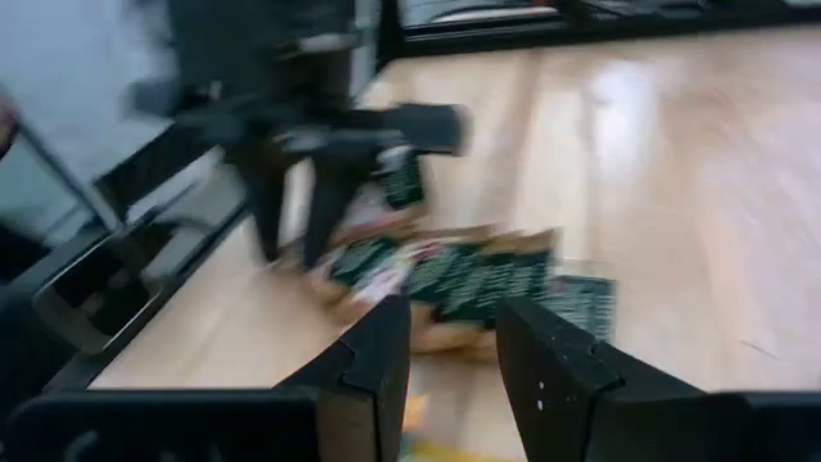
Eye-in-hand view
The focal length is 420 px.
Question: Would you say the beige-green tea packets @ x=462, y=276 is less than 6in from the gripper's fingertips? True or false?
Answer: true

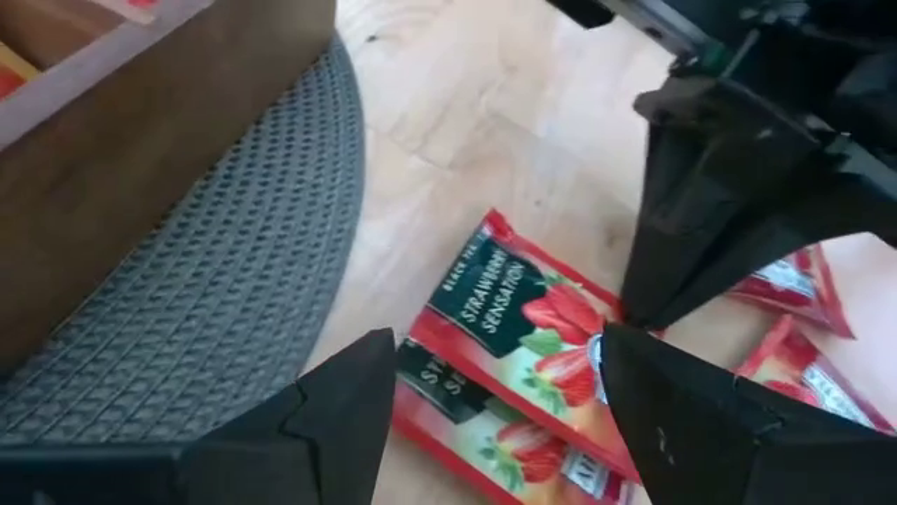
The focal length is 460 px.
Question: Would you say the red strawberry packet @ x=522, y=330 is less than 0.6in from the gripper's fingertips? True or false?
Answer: false

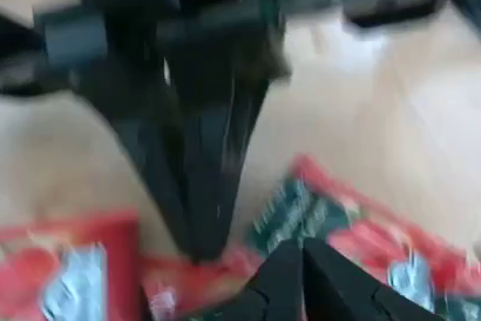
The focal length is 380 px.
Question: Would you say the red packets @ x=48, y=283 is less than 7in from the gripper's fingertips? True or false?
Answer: true

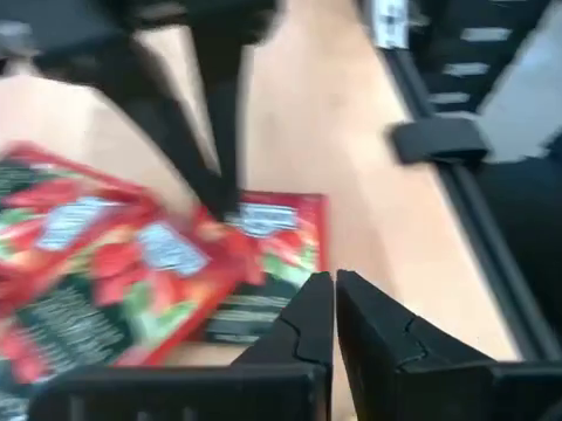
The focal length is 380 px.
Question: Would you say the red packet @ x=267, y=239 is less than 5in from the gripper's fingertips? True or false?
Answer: true

